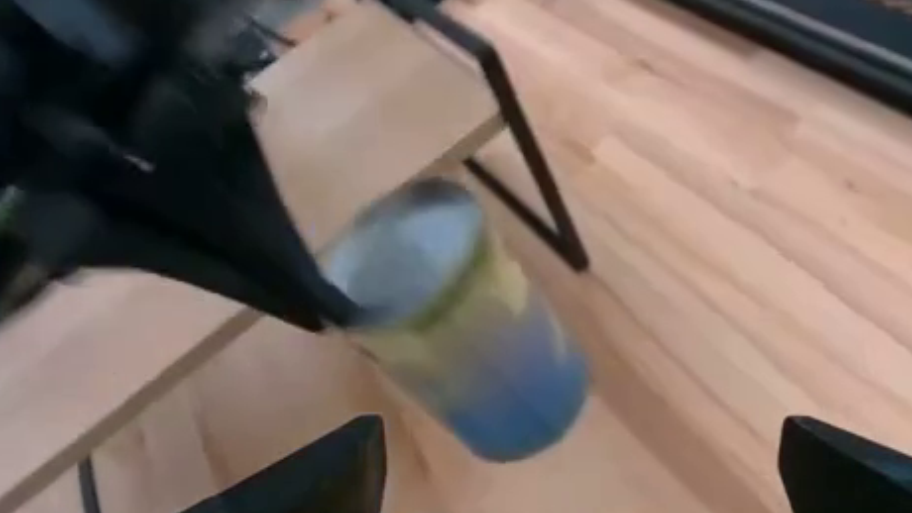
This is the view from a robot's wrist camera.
What's the span of the can along its longest direction?
[A] 0.05 meters
[B] 0.55 meters
[C] 0.12 meters
[D] 0.25 meters

C

To grasp the can, what opening width is needed?
[A] 0.06 meters
[B] 0.09 meters
[C] 0.04 meters
[D] 0.13 meters

A

So how far away from us is the can in this picture?
[A] 0.21 meters
[B] 0.85 meters
[C] 1.70 meters
[D] 0.43 meters

A

